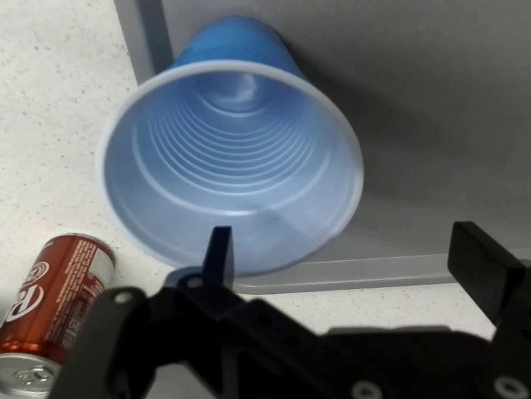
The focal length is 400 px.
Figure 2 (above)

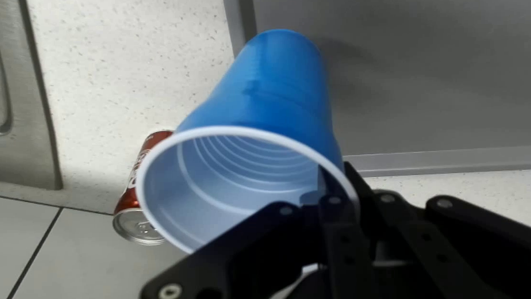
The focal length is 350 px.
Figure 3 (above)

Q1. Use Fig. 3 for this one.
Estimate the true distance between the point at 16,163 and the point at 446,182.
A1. 49.8 cm.

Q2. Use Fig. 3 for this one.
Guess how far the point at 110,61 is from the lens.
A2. 31.5 cm.

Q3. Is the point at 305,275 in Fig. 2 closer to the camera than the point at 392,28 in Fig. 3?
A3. No.

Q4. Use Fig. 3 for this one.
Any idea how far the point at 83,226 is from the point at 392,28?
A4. 42.8 cm.

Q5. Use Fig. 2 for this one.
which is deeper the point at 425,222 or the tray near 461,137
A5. The point at 425,222.

